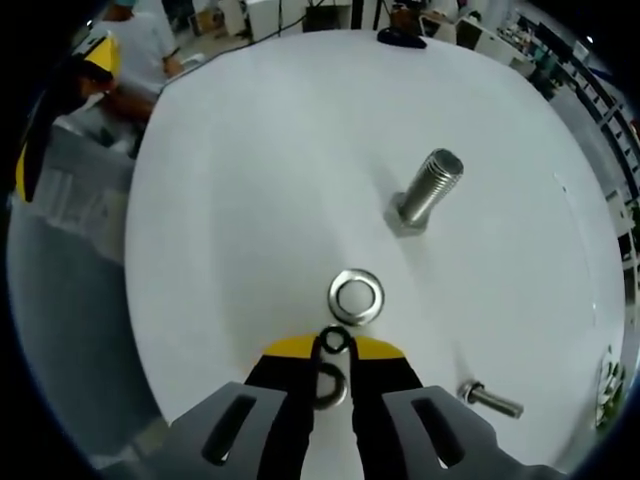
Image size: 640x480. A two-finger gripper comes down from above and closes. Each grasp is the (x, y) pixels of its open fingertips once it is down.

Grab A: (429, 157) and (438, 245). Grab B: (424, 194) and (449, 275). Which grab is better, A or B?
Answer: A

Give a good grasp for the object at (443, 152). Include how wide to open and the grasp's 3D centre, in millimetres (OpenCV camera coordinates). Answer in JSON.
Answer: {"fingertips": [[394, 171], [449, 219]], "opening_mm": 41, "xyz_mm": [53, -28, 107]}

